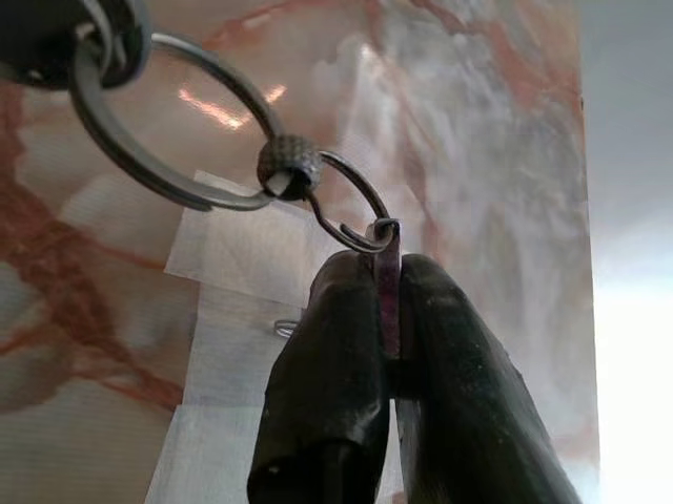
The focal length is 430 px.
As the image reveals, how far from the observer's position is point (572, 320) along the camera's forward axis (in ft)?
0.98

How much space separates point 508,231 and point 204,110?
0.19 meters

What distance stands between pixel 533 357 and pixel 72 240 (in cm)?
24.8

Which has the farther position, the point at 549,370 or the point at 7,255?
the point at 549,370

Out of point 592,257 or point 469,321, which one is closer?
point 469,321

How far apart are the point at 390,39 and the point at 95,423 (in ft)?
0.66

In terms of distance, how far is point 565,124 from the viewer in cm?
33.9

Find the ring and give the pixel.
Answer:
(159,126)

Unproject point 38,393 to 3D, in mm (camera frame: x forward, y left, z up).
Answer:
(103, 73, -36)

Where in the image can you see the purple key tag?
[388, 299]

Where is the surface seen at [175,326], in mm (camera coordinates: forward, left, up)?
(124, 47, -23)

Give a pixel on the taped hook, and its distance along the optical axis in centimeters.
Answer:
[282,330], 14.6 centimeters

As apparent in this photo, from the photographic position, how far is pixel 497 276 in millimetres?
240

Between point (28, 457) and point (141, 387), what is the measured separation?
0.03 m

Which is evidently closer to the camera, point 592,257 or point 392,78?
point 392,78

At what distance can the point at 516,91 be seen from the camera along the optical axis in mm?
290

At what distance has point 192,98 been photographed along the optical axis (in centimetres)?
13.8

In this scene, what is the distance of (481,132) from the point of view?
9.90 inches

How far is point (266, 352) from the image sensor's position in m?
0.14

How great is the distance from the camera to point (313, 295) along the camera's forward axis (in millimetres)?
79
